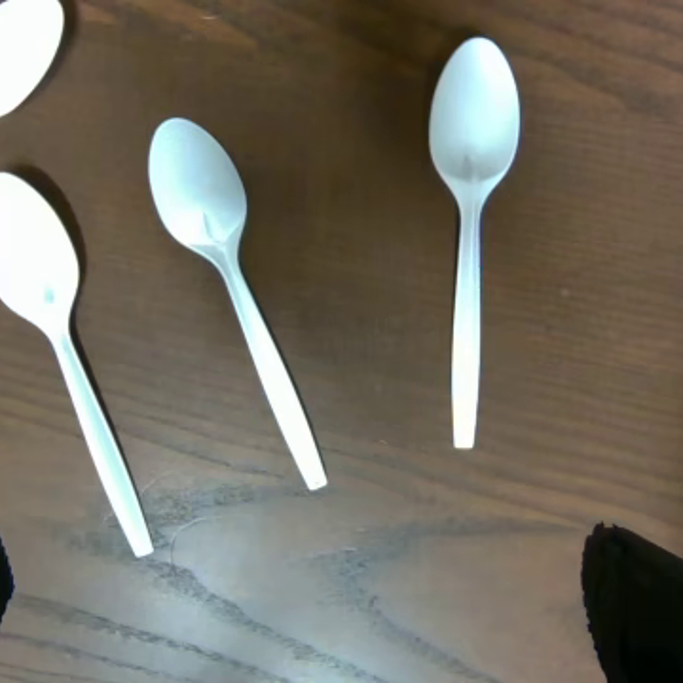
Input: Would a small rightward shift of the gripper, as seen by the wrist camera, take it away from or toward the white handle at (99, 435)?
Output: away from
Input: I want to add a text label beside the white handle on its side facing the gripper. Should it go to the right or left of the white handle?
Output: right
